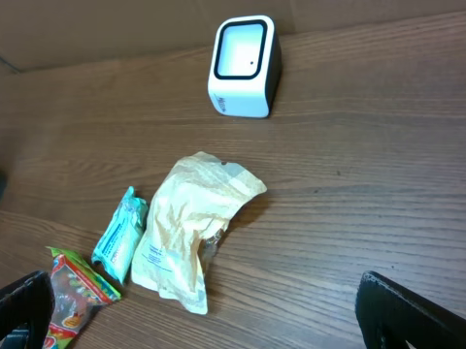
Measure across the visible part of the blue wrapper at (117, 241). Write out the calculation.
True size ≈ 11.5 cm
Opposite edges: (106, 271), (136, 197)
Apparent size = √((136 - 106)² + (271 - 197)²) = 80 px
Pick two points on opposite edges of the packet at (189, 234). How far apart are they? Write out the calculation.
True size ≈ 19.3 cm
Opposite edges: (160, 295), (224, 163)
Apparent size = √((224 - 160)² + (295 - 163)²) = 147 px
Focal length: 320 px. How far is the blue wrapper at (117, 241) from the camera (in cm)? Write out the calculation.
Depth = focal length × true size / apparent size = 320 × 11.5 / 80 = 46.0 cm
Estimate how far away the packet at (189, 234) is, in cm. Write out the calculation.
Depth = focal length × true size / apparent size = 320 × 19.3 / 147 = 42.0 cm
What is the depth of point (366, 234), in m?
0.351
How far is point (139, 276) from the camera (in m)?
0.425
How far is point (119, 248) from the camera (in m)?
0.445
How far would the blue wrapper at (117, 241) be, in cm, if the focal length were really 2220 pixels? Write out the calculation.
Depth = focal length × true size / apparent size = 2220 × 11.5 / 80 = 319.1 cm
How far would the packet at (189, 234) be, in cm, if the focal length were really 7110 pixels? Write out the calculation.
Depth = focal length × true size / apparent size = 7110 × 19.3 / 147 = 933.5 cm
